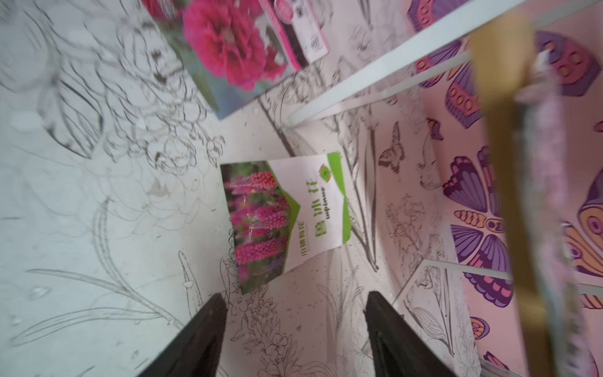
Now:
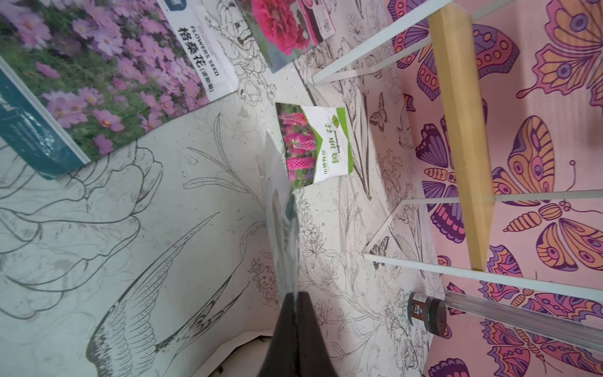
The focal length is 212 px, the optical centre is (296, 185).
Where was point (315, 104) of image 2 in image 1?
[292, 154]
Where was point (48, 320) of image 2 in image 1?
out of view
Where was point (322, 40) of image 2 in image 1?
[308, 64]
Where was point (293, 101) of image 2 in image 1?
[254, 155]
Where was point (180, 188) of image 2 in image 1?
[1, 350]
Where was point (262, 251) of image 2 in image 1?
out of view
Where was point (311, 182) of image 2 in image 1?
[279, 273]
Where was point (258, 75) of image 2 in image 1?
[192, 127]
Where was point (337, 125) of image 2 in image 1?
[328, 179]
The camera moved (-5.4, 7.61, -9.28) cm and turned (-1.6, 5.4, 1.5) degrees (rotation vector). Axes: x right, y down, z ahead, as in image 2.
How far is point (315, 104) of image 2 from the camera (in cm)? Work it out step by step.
Same point in image 1: (292, 154)
Lens distortion: small
Without the rotation = (292, 154) rotated by (1.6, -5.4, -1.5) degrees = (271, 148)
Parallax in x = 271 - 315 = -44 px
Pixels from centre = 271 - 296 = -25 px
Depth = (focal length · move right - pixels from centre · move ahead) / parallax = (212 · (-5.4) - (-25) · (-9.28)) / (-44) = (-1144.8 - 232) / (-44) = -1376.8 / (-44) = 31.3 cm
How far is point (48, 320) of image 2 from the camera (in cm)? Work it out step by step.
Same point in image 1: out of view, so can't triangulate
Depth by eye ≈ 13.3 cm
